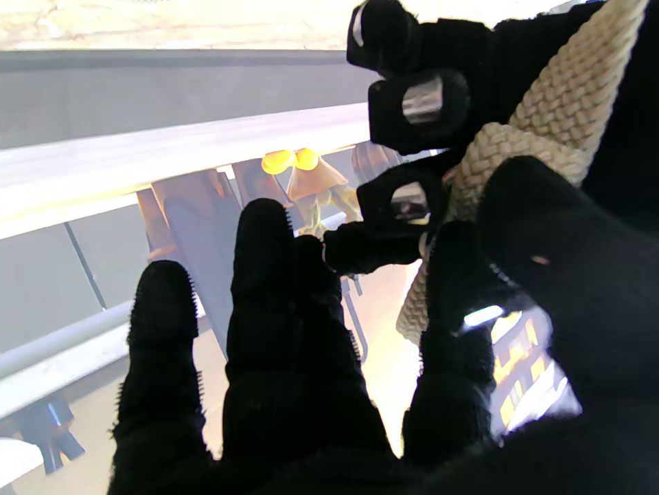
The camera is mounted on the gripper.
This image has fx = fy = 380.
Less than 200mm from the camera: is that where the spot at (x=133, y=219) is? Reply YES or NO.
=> NO
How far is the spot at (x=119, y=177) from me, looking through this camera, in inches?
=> ~14.4in
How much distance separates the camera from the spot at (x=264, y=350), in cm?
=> ~9.2cm
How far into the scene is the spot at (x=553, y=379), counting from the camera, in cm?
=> ~104.1cm
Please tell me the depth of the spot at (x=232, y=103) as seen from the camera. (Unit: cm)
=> ~46.2cm
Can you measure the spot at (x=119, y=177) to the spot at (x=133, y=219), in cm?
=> ~4.3cm
